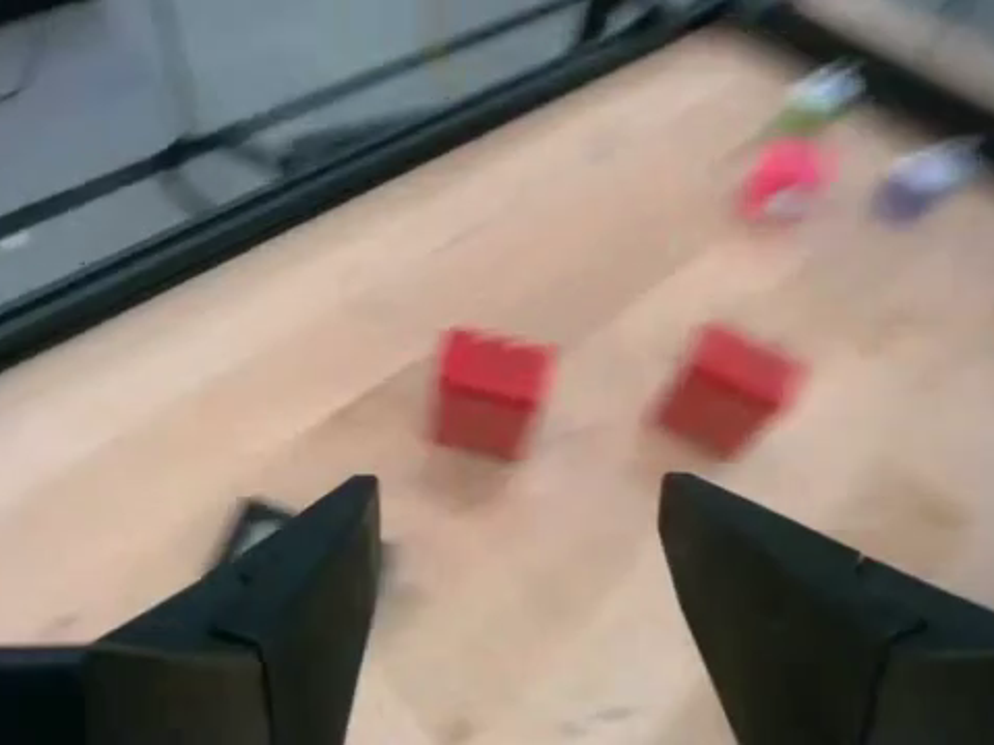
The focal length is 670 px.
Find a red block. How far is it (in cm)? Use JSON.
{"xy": [493, 385], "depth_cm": 26.5}
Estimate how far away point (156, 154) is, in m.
1.534
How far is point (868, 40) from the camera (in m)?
0.540
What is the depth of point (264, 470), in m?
0.291
